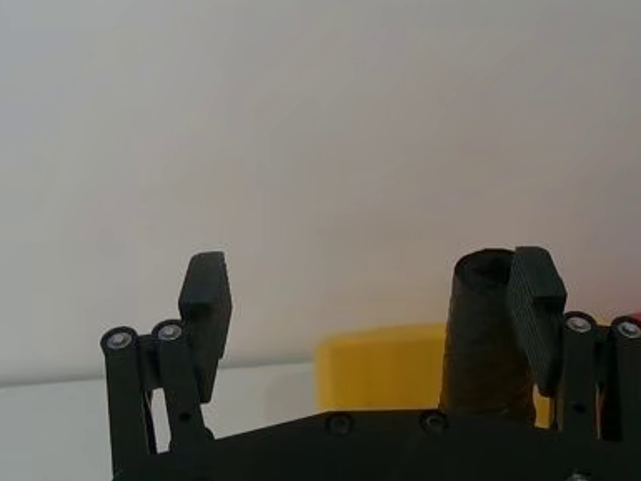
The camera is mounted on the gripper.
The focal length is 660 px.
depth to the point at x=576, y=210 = 426mm
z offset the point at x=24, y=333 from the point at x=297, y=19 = 111mm
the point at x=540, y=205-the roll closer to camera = the roll
